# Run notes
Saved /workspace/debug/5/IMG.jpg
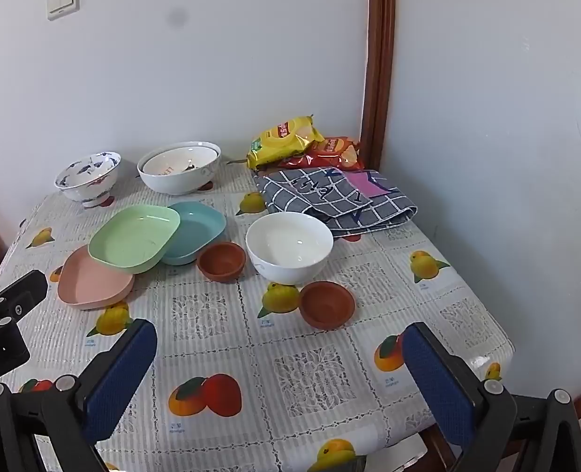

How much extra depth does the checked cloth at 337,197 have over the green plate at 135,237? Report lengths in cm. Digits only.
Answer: 12.4
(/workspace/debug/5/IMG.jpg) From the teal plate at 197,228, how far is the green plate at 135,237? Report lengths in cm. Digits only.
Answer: 11.5
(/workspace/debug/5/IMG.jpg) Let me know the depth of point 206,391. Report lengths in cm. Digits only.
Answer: 27.7
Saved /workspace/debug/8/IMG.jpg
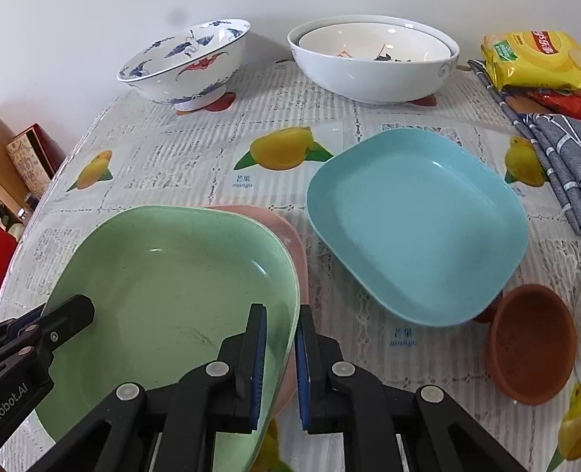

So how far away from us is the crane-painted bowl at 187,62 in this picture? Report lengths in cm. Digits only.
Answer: 23.7
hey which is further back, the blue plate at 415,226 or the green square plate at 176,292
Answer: blue plate
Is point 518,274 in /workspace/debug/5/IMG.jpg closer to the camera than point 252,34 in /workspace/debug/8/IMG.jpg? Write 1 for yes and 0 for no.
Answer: 0
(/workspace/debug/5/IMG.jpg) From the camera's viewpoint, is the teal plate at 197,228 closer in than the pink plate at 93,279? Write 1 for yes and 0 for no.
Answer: 0
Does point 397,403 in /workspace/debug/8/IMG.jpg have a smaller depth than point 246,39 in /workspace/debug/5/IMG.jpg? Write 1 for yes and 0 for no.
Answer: 1
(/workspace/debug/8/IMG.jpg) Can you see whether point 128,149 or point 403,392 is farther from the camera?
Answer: point 128,149
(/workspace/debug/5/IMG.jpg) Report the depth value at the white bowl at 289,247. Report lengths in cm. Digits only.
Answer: 45.1
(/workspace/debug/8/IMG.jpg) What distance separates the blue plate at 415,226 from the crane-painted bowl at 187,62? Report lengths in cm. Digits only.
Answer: 25.6
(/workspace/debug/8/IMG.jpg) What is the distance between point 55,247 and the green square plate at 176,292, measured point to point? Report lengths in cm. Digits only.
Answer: 20.7
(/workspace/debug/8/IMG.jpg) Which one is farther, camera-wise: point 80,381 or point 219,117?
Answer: point 219,117
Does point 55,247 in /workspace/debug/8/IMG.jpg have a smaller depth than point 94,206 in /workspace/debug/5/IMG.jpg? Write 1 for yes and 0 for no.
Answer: 1
